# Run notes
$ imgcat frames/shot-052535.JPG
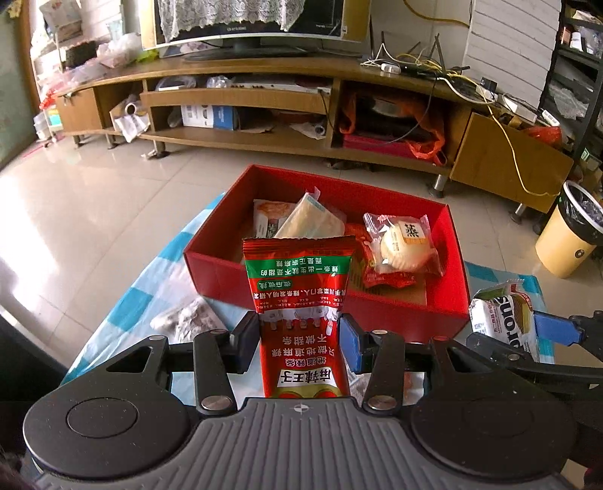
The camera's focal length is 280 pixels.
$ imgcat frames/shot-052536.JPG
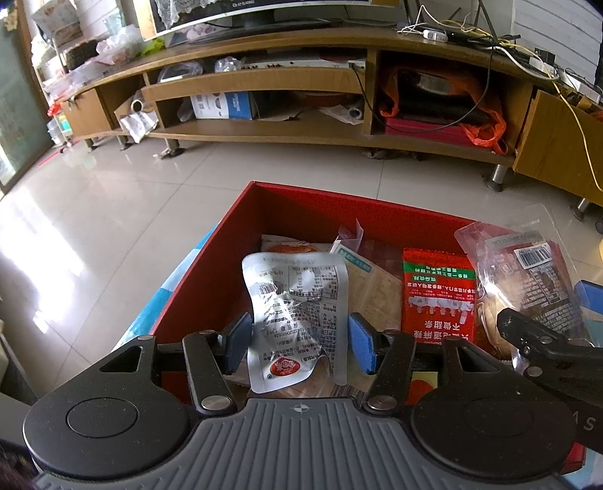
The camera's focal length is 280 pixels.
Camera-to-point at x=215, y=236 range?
19.4 centimeters
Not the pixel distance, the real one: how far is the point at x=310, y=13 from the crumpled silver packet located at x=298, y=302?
100.0 centimeters
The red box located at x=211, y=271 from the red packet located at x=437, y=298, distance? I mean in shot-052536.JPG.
16.2 centimeters
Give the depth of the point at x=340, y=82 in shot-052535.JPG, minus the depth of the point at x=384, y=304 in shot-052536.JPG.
51.0 centimeters
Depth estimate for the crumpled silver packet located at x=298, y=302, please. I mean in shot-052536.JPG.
15.6 centimeters
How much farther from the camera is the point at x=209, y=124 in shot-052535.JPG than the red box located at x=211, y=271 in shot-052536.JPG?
73.6 centimeters
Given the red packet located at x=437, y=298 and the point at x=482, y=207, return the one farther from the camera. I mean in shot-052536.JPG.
The point at x=482, y=207
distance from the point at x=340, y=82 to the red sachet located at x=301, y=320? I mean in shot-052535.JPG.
76.1 centimeters
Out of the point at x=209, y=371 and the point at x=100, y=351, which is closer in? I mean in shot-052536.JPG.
The point at x=209, y=371
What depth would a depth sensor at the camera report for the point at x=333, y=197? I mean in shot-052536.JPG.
21.8 centimeters
